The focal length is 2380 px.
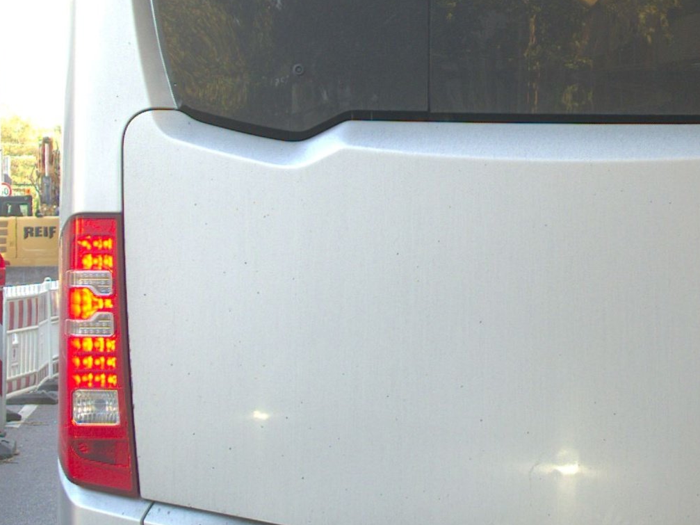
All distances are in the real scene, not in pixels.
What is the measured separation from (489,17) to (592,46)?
0.27m

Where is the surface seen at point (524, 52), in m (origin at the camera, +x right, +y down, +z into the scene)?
(0.42, -0.50, 5.71)

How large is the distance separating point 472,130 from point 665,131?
0.46m

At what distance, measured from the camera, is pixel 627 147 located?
5668 millimetres

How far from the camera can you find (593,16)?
565cm

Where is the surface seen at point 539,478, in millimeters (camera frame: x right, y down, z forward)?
(451, 513, 5678)

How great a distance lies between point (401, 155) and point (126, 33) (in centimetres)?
72

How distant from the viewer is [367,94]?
5.70 meters

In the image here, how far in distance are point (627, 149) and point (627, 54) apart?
0.23 metres

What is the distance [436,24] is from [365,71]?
0.20m

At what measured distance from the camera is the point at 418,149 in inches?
225

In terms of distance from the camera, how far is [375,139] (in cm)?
616

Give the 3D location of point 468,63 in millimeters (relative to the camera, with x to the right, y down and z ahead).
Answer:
(284, -473, 5697)

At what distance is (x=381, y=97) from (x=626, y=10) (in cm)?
62

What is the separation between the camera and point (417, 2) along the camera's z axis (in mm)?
5705

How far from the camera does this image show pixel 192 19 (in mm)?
5729

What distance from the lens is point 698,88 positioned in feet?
18.5

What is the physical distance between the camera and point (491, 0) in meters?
5.68
